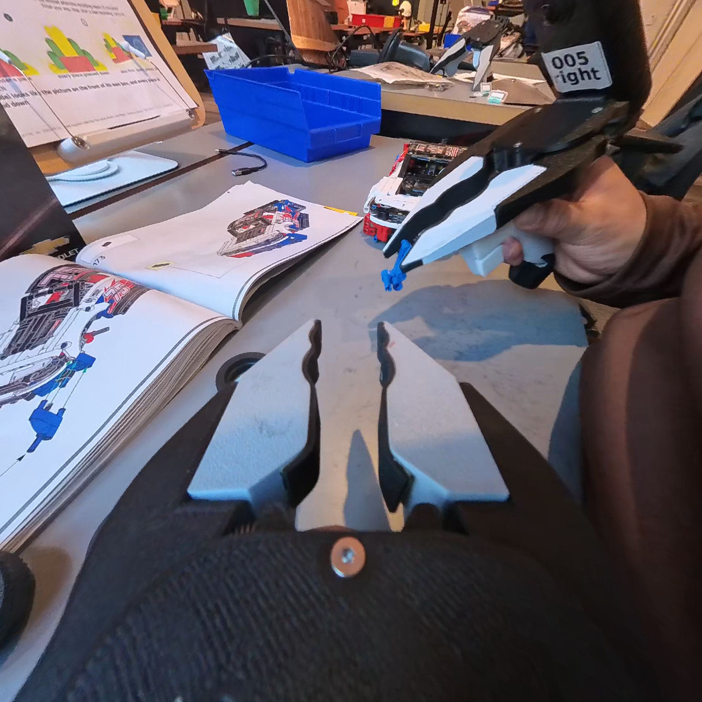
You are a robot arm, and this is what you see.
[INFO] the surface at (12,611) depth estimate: 117 millimeters.
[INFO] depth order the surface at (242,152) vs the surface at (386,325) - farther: The surface at (242,152).
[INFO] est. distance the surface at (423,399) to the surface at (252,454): 49 millimeters.
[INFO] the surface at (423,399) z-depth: 88 millimeters.
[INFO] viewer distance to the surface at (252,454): 71 millimeters.
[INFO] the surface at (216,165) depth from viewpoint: 519 millimeters.
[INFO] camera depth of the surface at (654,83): 4336 millimeters.
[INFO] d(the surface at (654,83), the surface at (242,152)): 6969 millimeters.
